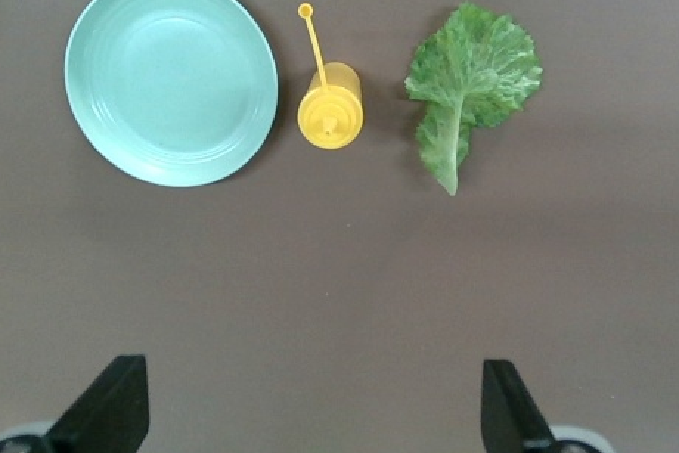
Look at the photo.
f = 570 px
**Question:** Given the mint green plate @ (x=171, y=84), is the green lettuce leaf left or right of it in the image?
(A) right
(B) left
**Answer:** A

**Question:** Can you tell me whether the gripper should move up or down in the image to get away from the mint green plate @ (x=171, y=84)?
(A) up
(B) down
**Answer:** B

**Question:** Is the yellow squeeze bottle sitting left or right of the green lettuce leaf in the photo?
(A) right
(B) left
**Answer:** B

